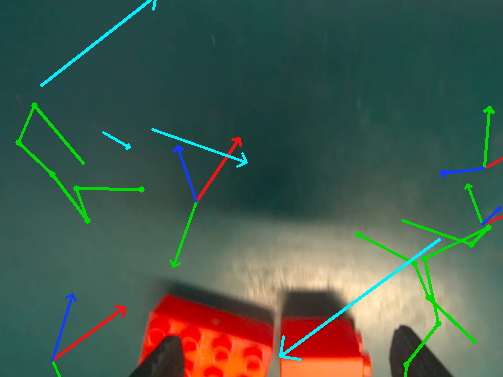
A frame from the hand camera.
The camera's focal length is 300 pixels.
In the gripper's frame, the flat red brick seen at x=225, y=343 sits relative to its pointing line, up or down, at 55 mm down.
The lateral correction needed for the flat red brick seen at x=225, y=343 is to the left.
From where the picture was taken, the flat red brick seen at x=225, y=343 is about 149 mm away.
